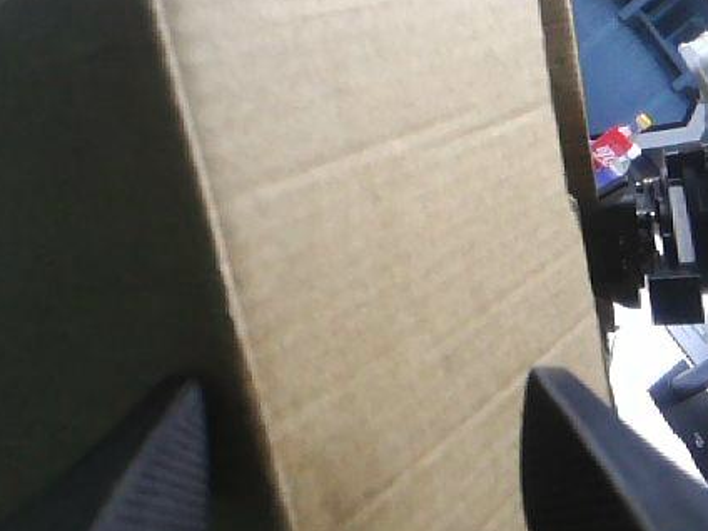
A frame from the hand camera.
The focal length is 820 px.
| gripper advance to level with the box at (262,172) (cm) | 1.3 |
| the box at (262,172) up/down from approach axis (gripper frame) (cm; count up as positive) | 3.5 |
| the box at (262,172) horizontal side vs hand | left |
